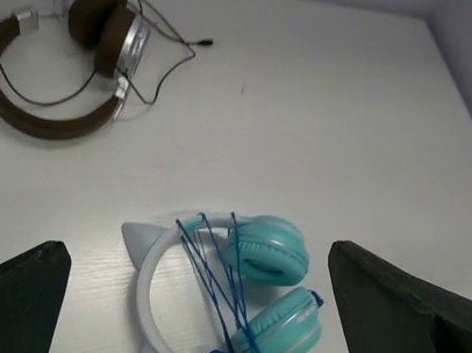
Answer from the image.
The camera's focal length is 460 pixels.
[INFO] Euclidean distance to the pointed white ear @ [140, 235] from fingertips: 0.34 m
